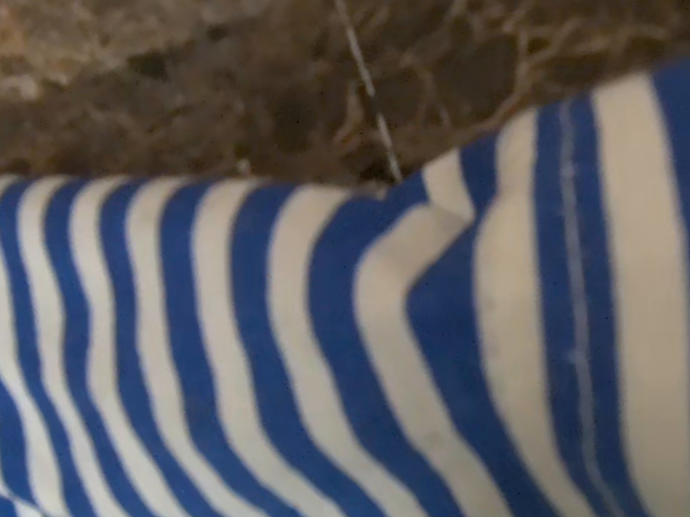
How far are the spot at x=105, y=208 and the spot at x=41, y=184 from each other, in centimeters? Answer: 1.3
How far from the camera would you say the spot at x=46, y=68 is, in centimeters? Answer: 9.3
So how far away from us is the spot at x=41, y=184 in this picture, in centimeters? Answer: 9.6
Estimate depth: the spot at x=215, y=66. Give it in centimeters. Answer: 8.3
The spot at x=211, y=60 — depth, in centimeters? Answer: 8.3
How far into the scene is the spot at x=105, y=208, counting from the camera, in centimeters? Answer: 8.9
